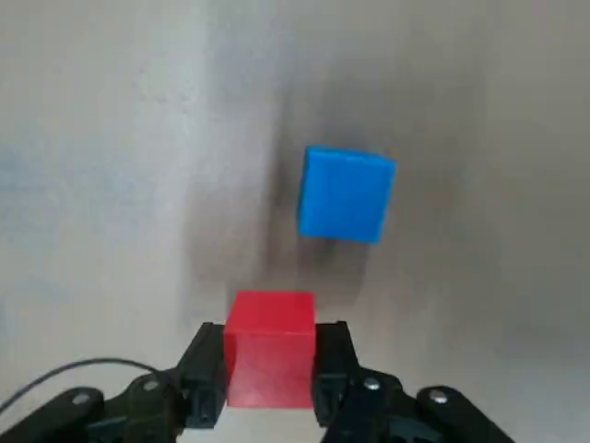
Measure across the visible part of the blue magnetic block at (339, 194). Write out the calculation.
Physical size: about 3.7 cm
Edges: (301, 190), (389, 200)
Apparent size = sqrt((389 - 301)^2 + (200 - 190)^2) = 89 px
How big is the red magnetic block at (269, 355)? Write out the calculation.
Physical size: about 4.5 cm
Edges: (269, 292), (269, 408)
Apparent size = 408 - 292 = 116 px
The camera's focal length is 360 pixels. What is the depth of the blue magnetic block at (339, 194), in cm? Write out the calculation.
Distance from the camera = focal length * physical size / apparent size = 360 * 3.7 / 89 = 15.0 cm
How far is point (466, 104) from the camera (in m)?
0.171
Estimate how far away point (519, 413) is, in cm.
22.6
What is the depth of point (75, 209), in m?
0.181
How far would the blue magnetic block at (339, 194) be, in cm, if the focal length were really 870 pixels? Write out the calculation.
Distance from the camera = focal length * physical size / apparent size = 870 * 3.7 / 89 = 36.2 cm
